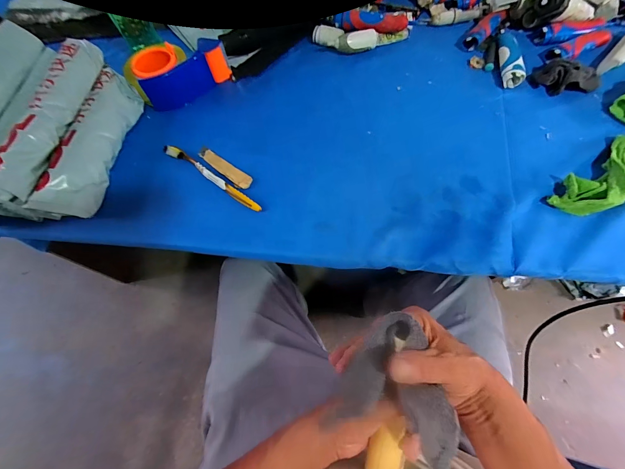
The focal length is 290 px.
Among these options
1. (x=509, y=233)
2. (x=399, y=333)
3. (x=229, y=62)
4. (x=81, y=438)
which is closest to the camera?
(x=399, y=333)

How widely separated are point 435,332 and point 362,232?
0.161 m

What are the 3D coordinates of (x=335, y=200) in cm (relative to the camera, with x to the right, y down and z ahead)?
(3.3, -4.9, 42.1)

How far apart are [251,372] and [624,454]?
40.86 inches

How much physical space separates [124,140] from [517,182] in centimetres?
59.6

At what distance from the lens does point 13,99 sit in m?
0.417

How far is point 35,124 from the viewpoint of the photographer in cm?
38.9

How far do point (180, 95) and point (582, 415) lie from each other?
1.277m

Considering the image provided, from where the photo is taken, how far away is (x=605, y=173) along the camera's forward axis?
0.410m

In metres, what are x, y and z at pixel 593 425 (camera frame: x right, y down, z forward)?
(0.777, 0.528, 0.809)

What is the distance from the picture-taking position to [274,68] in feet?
1.753

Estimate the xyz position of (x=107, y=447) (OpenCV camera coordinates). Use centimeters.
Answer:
(-62.6, 65.2, 89.7)

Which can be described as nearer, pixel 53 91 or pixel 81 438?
pixel 53 91

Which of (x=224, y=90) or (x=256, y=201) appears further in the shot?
(x=224, y=90)

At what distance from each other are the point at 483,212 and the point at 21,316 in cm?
141.7

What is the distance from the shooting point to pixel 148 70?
1.613 ft

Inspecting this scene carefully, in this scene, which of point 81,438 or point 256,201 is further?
point 81,438

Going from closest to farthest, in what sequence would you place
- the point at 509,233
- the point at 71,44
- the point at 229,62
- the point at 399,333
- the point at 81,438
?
the point at 399,333 → the point at 509,233 → the point at 71,44 → the point at 229,62 → the point at 81,438

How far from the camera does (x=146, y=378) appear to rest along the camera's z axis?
38.92 inches

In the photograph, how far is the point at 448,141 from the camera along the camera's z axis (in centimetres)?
46.3

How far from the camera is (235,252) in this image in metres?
0.390

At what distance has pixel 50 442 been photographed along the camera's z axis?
0.876 metres

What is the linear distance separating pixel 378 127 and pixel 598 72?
389mm
